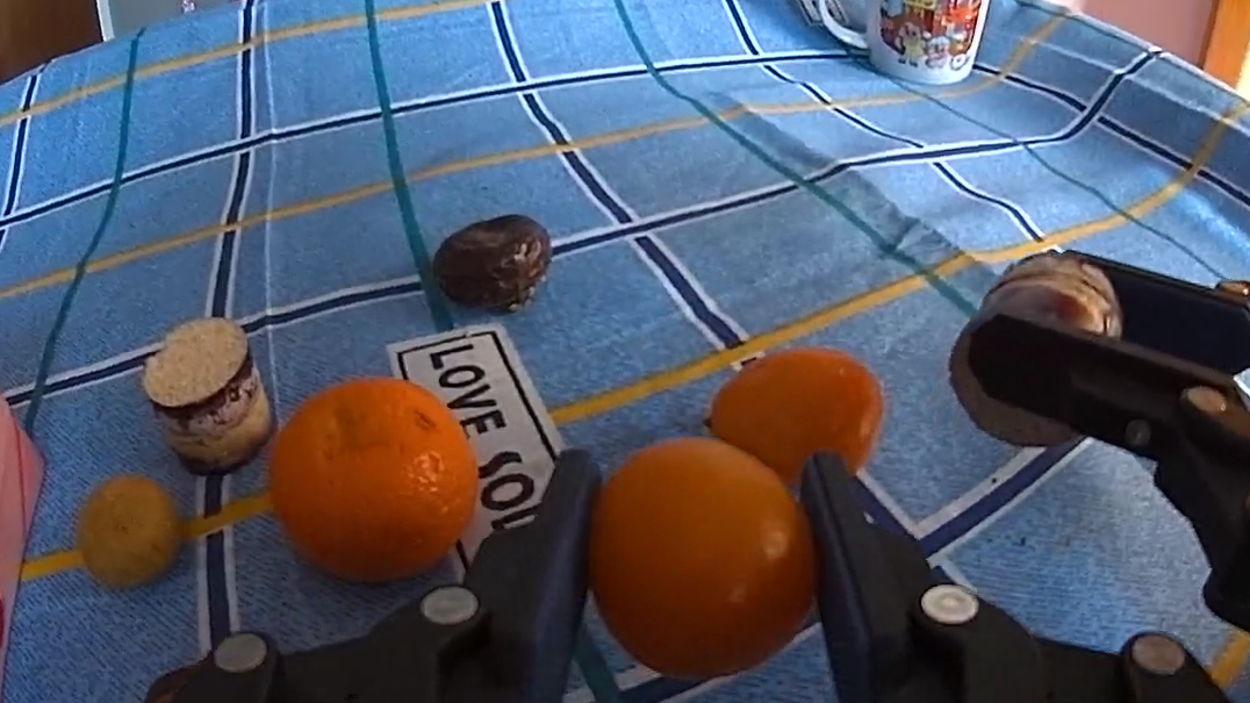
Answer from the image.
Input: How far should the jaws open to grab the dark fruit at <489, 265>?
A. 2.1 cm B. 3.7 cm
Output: B
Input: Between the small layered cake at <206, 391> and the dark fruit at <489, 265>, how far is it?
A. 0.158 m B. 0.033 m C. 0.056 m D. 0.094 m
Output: D
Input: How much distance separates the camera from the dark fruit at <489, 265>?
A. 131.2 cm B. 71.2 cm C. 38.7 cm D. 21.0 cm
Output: D
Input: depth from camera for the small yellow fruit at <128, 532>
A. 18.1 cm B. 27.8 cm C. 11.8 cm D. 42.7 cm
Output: C
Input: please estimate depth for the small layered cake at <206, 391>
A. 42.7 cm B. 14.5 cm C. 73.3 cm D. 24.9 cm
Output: B
